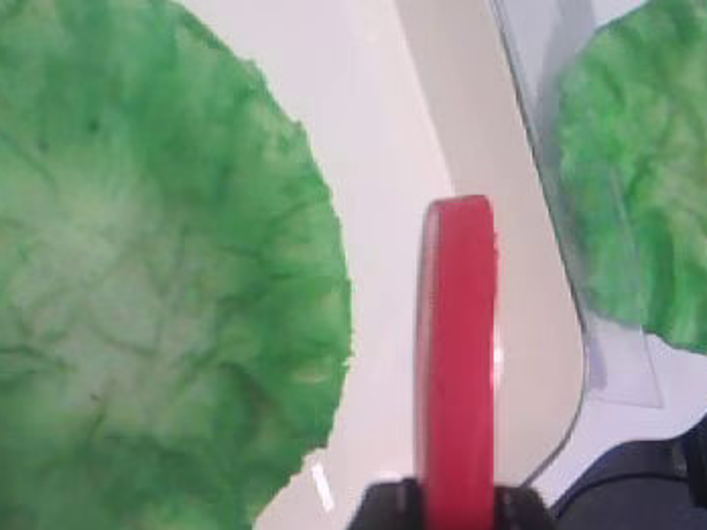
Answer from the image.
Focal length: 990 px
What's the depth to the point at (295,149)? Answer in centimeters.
21.3 cm
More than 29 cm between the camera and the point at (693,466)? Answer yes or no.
Yes
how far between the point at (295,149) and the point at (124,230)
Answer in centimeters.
4.1 cm
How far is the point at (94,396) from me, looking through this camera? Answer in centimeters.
18.9 cm
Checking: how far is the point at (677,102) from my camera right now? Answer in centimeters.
29.4 cm
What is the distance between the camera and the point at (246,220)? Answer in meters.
0.208 m
